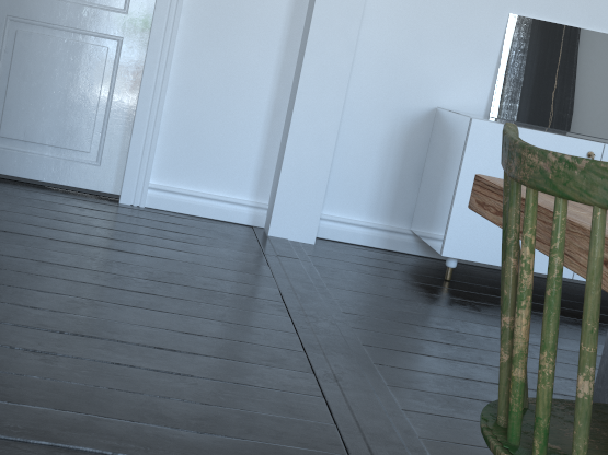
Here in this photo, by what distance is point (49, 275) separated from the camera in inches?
123

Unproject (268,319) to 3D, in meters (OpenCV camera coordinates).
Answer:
(-0.12, 0.30, 3.16)

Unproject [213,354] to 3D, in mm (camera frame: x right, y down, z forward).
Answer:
(-254, 352, 2701)

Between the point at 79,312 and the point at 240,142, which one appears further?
the point at 240,142

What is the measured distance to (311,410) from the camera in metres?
2.45

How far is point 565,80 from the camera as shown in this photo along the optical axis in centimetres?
472

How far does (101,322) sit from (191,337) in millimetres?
262

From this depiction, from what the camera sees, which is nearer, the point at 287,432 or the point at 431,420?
the point at 287,432

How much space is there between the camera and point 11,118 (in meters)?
4.47

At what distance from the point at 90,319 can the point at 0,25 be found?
2164mm

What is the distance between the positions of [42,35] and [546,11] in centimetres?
241

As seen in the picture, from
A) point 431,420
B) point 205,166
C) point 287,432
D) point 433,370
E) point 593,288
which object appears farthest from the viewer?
point 205,166

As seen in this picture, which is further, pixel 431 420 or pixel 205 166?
pixel 205 166

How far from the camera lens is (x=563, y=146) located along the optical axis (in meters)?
4.23

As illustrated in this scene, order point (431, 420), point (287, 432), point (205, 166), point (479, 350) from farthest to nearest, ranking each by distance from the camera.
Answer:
1. point (205, 166)
2. point (479, 350)
3. point (431, 420)
4. point (287, 432)

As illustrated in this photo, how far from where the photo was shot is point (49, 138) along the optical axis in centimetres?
451

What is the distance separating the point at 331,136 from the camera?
175 inches

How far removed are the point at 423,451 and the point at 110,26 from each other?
282 cm

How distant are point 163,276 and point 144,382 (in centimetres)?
105

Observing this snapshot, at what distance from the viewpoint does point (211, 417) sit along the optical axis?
7.45 feet

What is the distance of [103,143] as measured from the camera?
4559mm

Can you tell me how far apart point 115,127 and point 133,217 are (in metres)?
0.52

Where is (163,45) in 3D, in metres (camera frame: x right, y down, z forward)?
(-0.65, -0.85, 4.42)
